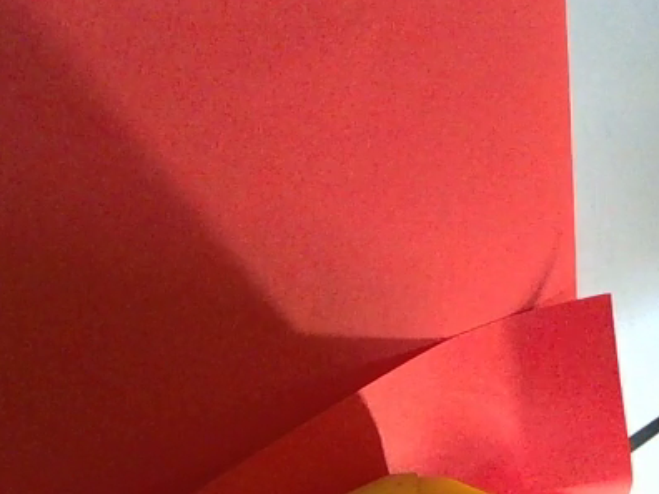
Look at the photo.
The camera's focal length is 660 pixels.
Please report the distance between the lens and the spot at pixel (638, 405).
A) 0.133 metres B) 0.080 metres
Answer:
A
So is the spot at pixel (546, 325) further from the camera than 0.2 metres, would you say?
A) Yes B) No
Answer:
B
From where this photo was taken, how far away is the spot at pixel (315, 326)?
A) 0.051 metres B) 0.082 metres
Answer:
B
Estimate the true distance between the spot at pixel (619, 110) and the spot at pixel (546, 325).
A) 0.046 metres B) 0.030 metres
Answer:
A
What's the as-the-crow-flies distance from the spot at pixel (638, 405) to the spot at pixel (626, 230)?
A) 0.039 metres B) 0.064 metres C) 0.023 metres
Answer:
A
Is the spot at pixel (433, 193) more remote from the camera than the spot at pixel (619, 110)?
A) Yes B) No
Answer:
B
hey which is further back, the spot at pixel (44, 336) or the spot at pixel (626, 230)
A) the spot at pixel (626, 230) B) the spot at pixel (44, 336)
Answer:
A
